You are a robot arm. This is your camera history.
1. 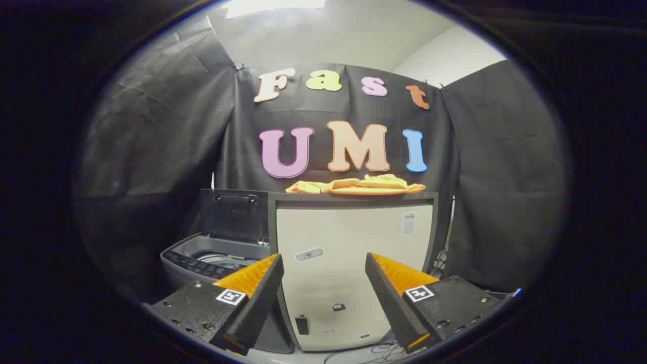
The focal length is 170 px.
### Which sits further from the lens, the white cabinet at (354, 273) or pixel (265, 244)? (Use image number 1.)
pixel (265, 244)

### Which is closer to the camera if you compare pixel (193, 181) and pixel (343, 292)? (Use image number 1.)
pixel (343, 292)

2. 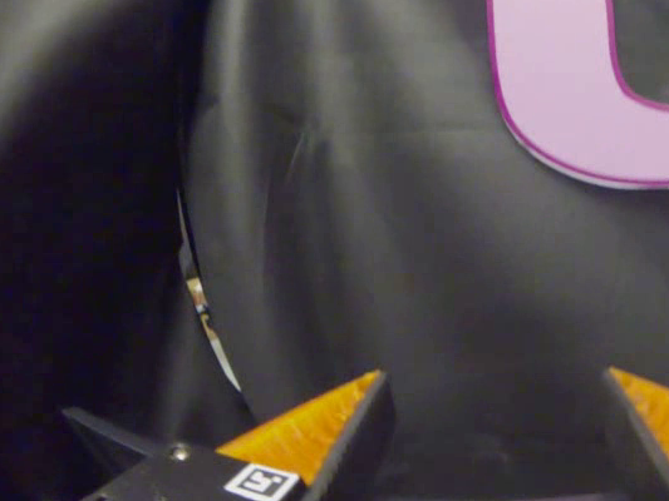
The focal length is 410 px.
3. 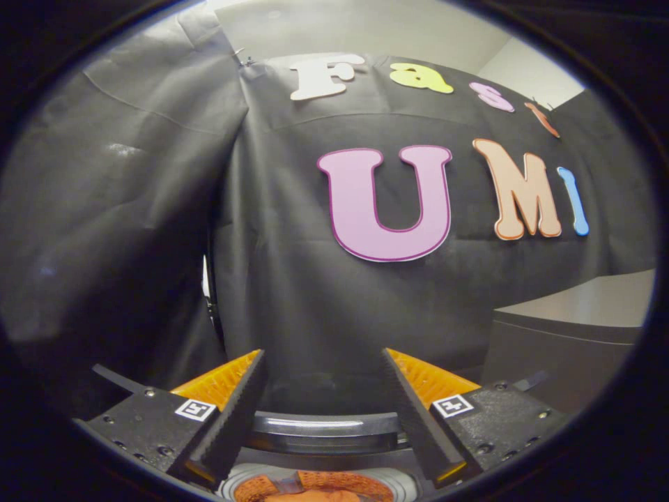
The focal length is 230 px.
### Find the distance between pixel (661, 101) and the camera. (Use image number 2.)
0.216 m

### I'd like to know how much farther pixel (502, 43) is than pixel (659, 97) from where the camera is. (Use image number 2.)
0.053 m

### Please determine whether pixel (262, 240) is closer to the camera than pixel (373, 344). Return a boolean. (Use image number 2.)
true

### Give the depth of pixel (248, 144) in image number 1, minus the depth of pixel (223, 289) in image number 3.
0.451 m

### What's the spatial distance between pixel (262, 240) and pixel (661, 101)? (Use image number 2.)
0.328 m

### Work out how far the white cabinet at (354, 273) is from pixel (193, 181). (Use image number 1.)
0.779 m

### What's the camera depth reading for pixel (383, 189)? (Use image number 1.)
0.319 m

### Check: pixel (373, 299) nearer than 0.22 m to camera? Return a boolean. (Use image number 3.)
false

